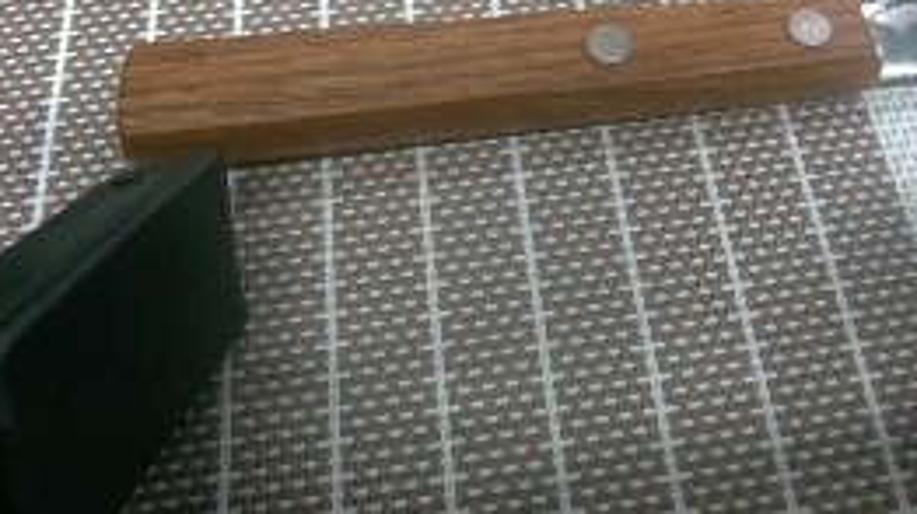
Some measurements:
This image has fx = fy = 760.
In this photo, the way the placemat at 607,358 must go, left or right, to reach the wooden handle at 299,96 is left.
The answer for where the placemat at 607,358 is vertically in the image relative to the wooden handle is down.
